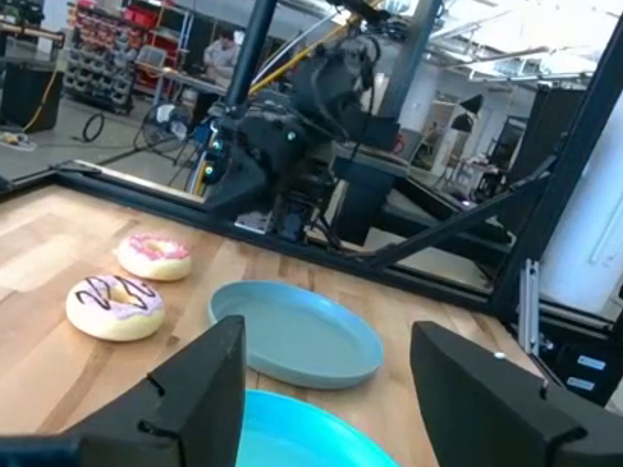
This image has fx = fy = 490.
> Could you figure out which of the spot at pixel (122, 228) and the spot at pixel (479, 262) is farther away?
The spot at pixel (479, 262).
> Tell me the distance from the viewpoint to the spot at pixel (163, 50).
431.8 cm.
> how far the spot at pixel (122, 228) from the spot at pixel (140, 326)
28.2 cm.
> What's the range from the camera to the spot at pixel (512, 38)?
409.6 cm.
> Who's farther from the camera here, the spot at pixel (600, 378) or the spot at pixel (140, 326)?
The spot at pixel (600, 378).
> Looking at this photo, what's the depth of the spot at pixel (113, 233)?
62.4 cm.
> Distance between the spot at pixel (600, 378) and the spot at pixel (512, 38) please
387.1 cm.
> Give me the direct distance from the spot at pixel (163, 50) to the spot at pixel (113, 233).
415.6 cm.
